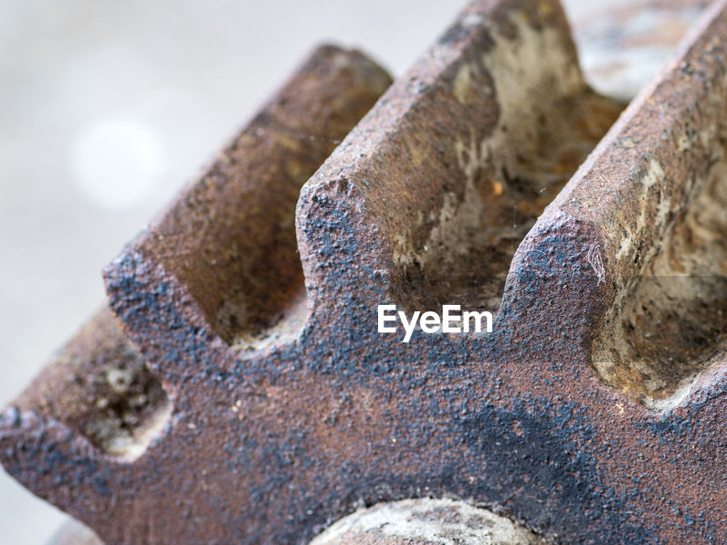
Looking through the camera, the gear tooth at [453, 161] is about 16.0cm away.
